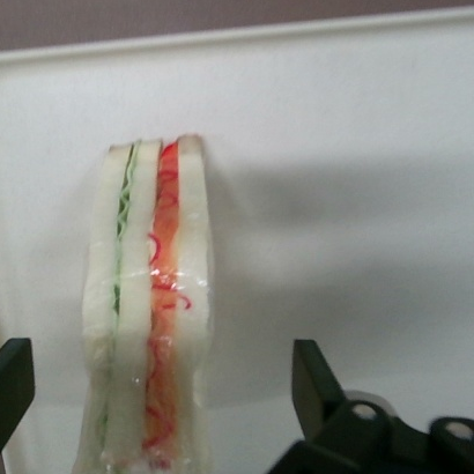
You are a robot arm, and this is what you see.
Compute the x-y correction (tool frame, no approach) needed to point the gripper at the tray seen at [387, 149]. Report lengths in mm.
106 right, then 68 up
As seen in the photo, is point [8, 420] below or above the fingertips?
below
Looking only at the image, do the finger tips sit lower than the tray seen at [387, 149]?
yes
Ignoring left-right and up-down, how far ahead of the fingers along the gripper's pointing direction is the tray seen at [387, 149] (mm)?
70
